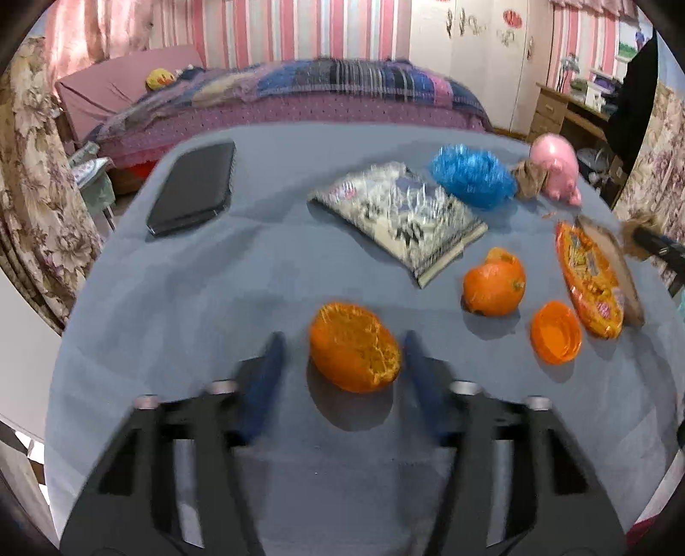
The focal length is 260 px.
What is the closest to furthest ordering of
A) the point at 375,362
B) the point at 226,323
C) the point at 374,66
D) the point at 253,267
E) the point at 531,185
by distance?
the point at 375,362 → the point at 226,323 → the point at 253,267 → the point at 531,185 → the point at 374,66

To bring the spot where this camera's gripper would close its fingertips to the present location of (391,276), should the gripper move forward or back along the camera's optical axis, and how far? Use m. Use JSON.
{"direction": "forward", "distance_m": 0.032}

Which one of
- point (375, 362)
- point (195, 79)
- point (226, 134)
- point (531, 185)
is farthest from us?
point (195, 79)

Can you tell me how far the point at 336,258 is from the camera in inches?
6.77

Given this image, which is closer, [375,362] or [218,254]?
[375,362]

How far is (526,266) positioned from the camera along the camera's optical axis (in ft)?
0.561

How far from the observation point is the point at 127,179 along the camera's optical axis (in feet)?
3.592

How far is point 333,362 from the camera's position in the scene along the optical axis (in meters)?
0.102

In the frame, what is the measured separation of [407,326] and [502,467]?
0.095 meters

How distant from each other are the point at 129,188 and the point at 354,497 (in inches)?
69.46

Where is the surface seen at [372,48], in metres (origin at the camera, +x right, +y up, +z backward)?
(0.330, 2.408, -2.071)

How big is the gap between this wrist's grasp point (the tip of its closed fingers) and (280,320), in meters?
0.035

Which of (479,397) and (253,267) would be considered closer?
(479,397)

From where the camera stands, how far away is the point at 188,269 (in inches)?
6.15

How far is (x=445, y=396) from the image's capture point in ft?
0.236

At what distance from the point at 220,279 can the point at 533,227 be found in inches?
10.77

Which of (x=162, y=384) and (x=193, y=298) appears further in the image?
(x=193, y=298)

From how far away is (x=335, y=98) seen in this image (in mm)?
915

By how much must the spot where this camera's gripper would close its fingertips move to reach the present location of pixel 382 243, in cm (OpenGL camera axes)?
(2.7, 5.3, -4.2)

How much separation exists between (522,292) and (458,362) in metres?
0.062

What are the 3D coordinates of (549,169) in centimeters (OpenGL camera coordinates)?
(25.6, 12.7, -23.4)

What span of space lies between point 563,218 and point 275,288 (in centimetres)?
31.7

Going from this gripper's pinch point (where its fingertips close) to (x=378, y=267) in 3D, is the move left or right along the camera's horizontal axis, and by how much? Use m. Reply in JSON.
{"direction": "right", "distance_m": 0.023}

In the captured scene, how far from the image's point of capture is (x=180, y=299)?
0.470 ft

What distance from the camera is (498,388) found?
0.112 m

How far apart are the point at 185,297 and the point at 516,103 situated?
3118 millimetres

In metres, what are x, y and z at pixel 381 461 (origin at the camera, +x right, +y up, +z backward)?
(0.017, -0.082, -0.092)
